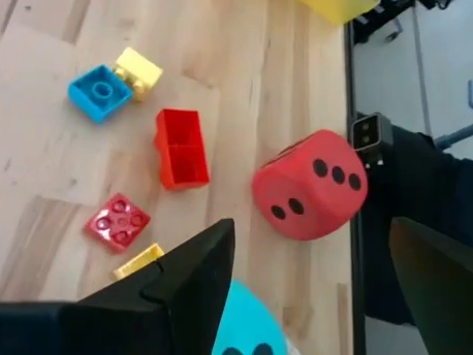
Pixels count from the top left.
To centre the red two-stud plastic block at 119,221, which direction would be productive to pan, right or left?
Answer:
left
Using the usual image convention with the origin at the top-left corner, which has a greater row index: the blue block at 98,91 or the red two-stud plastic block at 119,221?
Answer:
the red two-stud plastic block
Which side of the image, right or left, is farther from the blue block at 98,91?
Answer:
right
